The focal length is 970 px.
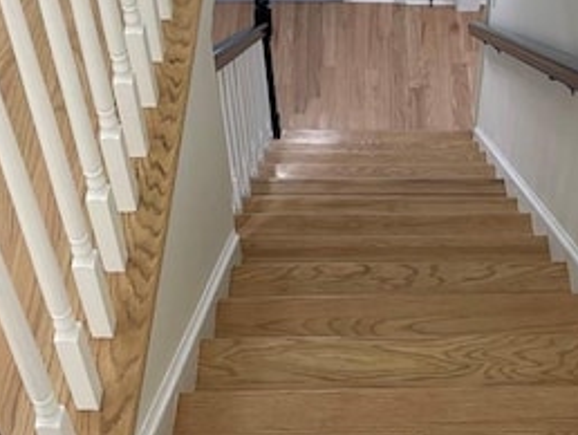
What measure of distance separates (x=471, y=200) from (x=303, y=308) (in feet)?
5.11

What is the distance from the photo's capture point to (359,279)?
2.66 metres

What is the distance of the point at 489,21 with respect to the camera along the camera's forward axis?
4.78 m

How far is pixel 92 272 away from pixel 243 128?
2.44 meters

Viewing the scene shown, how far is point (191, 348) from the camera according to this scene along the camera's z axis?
2.12 m

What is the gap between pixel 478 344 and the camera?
2.20 meters

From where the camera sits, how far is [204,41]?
7.15 feet

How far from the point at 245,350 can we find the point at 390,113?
3.78 m

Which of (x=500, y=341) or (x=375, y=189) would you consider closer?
(x=500, y=341)

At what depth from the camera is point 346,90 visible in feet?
19.5

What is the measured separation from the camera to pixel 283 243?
3.09 metres

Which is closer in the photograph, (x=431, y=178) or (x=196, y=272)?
(x=196, y=272)

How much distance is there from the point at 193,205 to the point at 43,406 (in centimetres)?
93

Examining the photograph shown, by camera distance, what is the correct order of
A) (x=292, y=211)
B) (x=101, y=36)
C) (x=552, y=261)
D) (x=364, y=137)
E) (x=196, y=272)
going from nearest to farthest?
(x=101, y=36) < (x=196, y=272) < (x=552, y=261) < (x=292, y=211) < (x=364, y=137)

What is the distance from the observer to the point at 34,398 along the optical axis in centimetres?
127

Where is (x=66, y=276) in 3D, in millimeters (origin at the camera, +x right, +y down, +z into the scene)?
(-352, 91, 1613)

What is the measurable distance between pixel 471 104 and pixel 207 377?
3.97 m

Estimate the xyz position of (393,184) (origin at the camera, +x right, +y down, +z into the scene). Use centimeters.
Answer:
(43, -13, 398)

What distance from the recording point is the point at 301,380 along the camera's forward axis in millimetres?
2175

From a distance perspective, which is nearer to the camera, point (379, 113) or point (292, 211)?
point (292, 211)

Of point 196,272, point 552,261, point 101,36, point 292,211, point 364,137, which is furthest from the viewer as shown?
point 364,137

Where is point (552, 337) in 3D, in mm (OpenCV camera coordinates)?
(614, 278, 2266)

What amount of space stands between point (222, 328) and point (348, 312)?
12.0 inches
